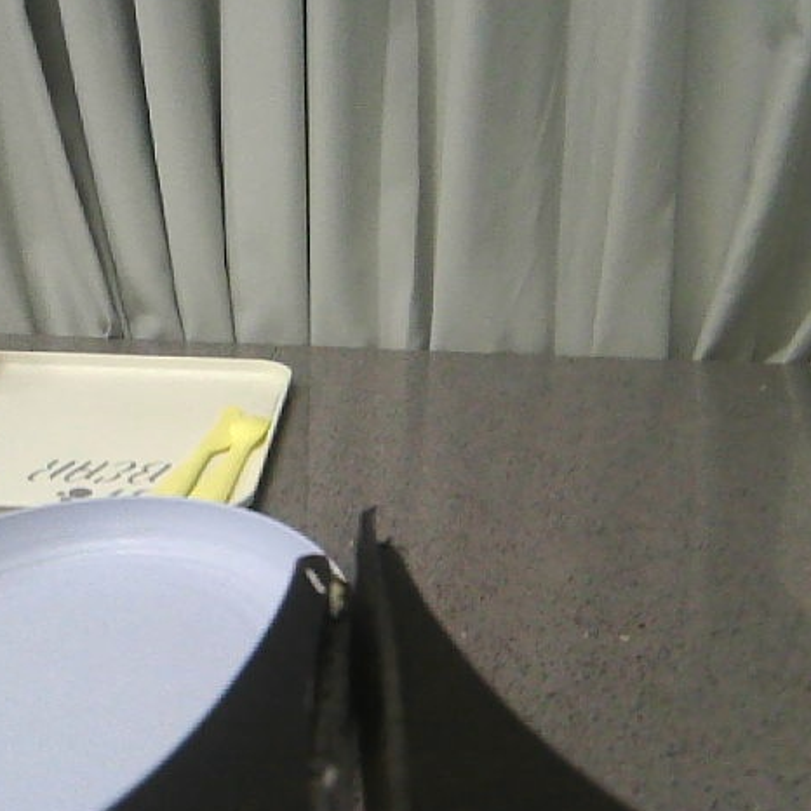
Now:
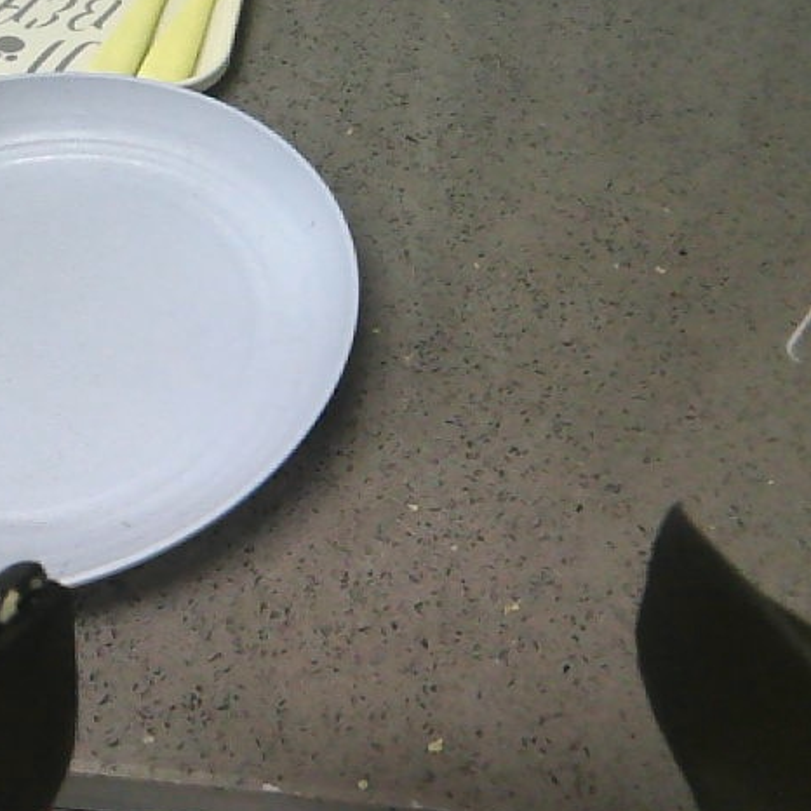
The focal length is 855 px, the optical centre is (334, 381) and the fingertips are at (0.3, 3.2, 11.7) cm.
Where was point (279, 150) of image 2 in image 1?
[295, 542]
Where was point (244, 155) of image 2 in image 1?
[265, 548]
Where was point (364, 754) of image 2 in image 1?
out of view
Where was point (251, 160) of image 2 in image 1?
[271, 552]
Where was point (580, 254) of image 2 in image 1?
[553, 627]
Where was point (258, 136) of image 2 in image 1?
[278, 533]
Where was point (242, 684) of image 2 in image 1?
out of view
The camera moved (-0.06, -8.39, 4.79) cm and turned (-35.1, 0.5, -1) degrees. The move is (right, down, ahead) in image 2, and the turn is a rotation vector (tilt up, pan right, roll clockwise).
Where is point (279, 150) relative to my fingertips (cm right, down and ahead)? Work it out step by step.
Match in image 1: (295, 542)
Lens distortion: small
Corrected for the turn = (295, 542) rotated by (35.1, -0.5, 1) degrees = (286, -8)
Disparity in y = -8 − 150 = -158 px
Pixels from centre = -8 − 381 = -389 px
Depth = (focal length × move down − pixels from centre × move ahead) ÷ disparity = (855 × (-8.39) − (-389) × 4.79) ÷ (-158) = (-7173.45 − (-1863.31)) ÷ (-158) = -5310.14 ÷ (-158) = 33.6 cm
Right of the camera = (x − centre x) × depth ÷ focal length = (279 − 334) × 33.6 ÷ 855 = -2.2 cm
Down from the camera = (y − centre y) × depth ÷ focal length = (150 − 381) × 33.6 ÷ 855 = -9.1 cm
From the fingertips = (right, down, depth) − fingertips = (-2.2, -9.1, 33.6) − (0.3, 3.2, 11.7) = (-2.5, -12.3, 21.9) cm
Between the fingers? no
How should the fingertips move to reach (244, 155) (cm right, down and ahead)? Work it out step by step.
Match in image 1: (265, 548)
Lens distortion: small
Corrected for the turn = (265, 548) rotated by (35.1, -0.5, 1) degrees = (254, -2)
Disparity in y = -2 − 155 = -157 px
Pixels from centre = -2 − 381 = -383 px
Depth = (focal length × move down − pixels from centre × move ahead) ÷ disparity = (855 × (-8.39) − (-383) × 4.79) ÷ (-157) = (-7173.45 − (-1834.57)) ÷ (-157) = -5338.88 ÷ (-157) = 34.0 cm
Right of the camera = (x − centre x) × depth ÷ focal length = (244 − 334) × 34.0 ÷ 855 = -3.6 cm
Down from the camera = (y − centre y) × depth ÷ focal length = (155 − 381) × 34.0 ÷ 855 = -9.0 cm
From the fingertips = (right, down, depth) − fingertips = (-3.6, -9.0, 34.0) − (0.3, 3.2, 11.7) = (-3.9, -12.2, 22.3) cm
Between the fingers? no
